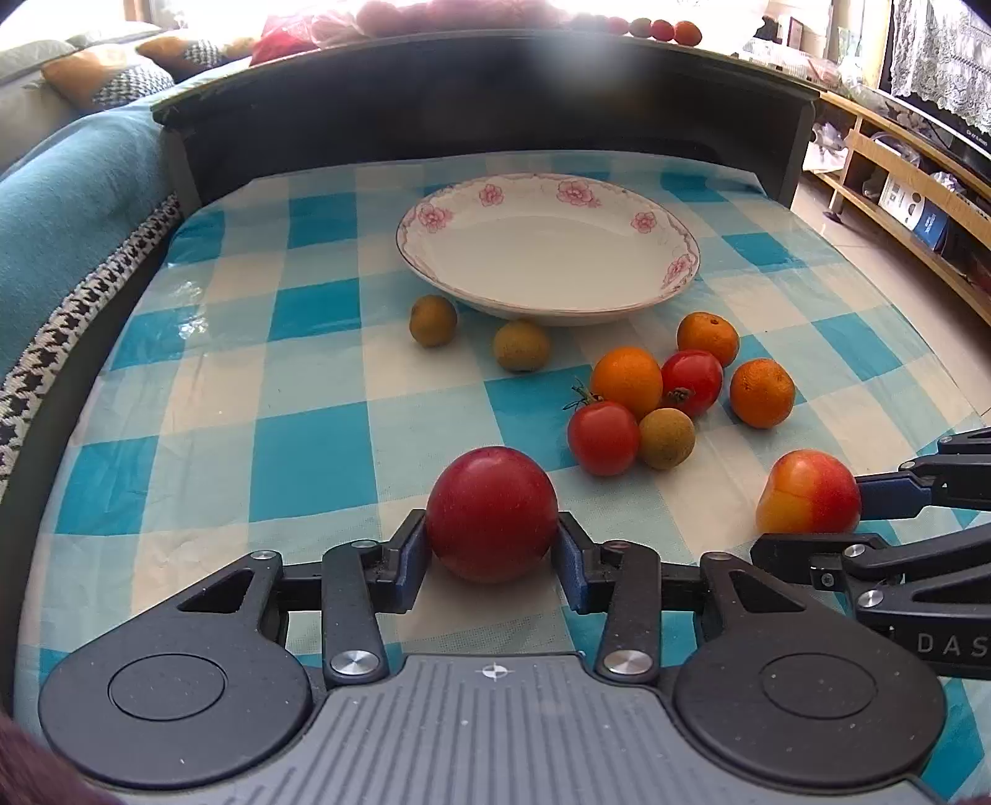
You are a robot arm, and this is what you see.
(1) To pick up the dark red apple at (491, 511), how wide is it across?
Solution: Approximately 3.9 centimeters.
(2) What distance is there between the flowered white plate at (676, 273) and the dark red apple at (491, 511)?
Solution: Around 19.7 centimeters.
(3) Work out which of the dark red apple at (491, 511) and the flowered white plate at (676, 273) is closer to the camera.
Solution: The dark red apple is closest.
